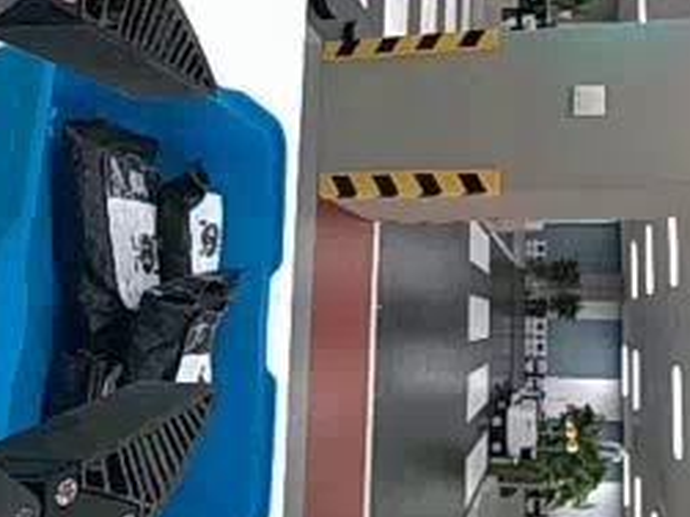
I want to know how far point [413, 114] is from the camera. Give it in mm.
2547
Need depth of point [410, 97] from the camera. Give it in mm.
2563
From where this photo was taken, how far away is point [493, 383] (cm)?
930.8
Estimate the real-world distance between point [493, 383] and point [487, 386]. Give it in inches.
23.3
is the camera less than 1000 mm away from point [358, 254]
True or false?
false
